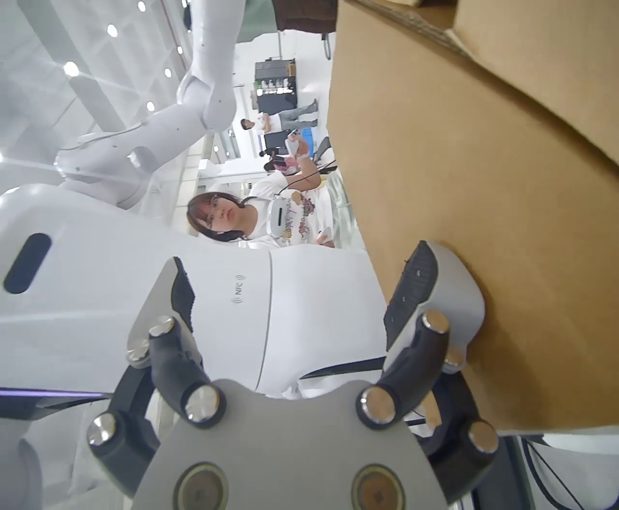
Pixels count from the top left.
The camera is separated from point 100,58 by 3.596 m.
Of point 451,392 and point 281,340, the more distant from the viewpoint is point 281,340.
Measured from the camera, point 109,91 is 3.883 m away.
Point 198,453 is at a depth of 0.047 m.
